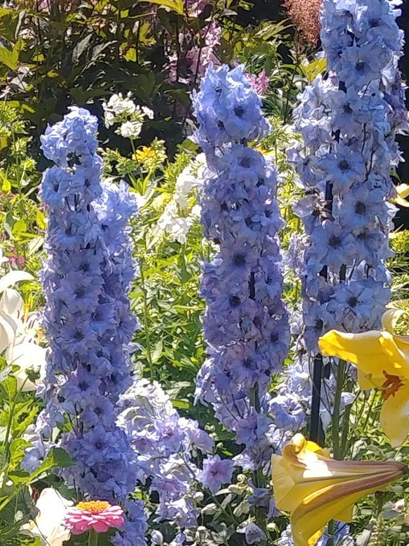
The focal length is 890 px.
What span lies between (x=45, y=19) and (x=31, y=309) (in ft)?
8.79

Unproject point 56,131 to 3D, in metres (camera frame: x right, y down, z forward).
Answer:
(-0.26, -0.25, 1.58)

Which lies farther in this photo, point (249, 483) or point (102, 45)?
point (102, 45)

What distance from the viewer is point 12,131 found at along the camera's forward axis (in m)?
3.37

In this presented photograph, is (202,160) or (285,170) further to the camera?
(285,170)

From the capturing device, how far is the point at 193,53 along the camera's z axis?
547 cm

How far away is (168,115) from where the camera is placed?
5306 millimetres

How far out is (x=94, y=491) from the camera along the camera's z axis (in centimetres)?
169

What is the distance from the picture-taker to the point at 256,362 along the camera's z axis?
1582mm

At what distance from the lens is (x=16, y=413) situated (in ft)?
5.37

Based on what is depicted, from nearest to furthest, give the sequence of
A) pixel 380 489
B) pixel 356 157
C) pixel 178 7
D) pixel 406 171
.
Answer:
pixel 380 489
pixel 356 157
pixel 178 7
pixel 406 171

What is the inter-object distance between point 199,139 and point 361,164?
0.28 m

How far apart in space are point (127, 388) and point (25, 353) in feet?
0.69

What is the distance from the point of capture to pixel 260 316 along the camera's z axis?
62.3 inches

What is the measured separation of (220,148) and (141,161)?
1888 millimetres

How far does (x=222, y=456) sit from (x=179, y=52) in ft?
10.5

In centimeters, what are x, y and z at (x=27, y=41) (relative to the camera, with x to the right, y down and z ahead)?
(-99, -129, 503)

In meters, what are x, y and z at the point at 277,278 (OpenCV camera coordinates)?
(0.13, 0.01, 1.57)

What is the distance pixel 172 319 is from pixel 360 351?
72.8 inches

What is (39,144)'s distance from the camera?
501 cm

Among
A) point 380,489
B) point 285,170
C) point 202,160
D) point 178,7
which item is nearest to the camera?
point 380,489

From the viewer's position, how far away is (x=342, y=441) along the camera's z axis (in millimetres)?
1713
